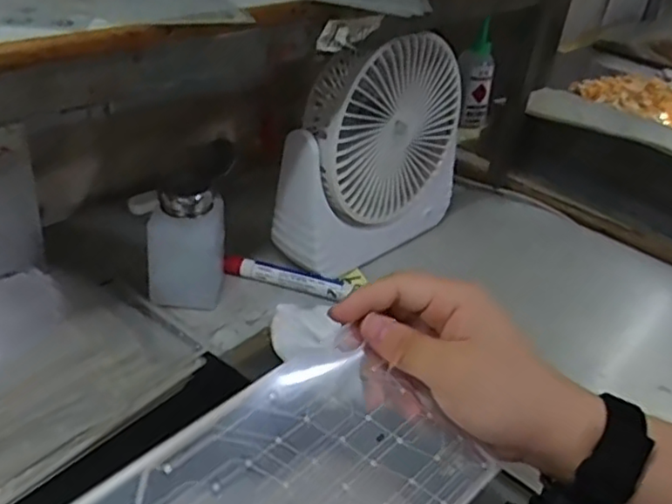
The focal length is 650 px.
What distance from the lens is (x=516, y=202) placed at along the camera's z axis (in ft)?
2.445

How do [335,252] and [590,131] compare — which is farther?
[590,131]

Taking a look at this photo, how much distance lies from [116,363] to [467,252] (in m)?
0.434

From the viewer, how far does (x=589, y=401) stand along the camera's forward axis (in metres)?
0.351

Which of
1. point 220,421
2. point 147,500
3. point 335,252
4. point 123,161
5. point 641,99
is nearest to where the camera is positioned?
point 147,500

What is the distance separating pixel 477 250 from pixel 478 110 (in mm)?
292

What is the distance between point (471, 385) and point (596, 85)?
40.83 inches

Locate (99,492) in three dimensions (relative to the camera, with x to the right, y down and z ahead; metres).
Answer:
(-0.103, 0.105, 0.286)

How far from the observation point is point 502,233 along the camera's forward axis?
2.433ft

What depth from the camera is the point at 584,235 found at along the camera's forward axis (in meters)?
0.712

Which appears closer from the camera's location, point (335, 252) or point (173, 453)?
point (173, 453)

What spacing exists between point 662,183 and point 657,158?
2.9 cm

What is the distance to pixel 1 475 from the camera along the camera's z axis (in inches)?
14.23

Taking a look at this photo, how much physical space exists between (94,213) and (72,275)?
0.133m

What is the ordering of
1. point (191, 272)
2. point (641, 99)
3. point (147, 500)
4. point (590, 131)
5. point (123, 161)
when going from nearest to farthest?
point (147, 500), point (191, 272), point (123, 161), point (590, 131), point (641, 99)

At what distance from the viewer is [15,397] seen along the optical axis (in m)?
0.392

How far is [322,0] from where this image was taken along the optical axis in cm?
37.1

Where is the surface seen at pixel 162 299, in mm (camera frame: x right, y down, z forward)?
(-138, 38, 513)

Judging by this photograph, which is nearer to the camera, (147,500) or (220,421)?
(147,500)

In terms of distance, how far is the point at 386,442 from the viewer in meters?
0.339

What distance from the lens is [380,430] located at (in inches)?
13.50

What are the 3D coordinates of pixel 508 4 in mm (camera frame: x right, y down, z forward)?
(162, -232, 599)

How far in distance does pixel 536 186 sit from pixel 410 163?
296 mm
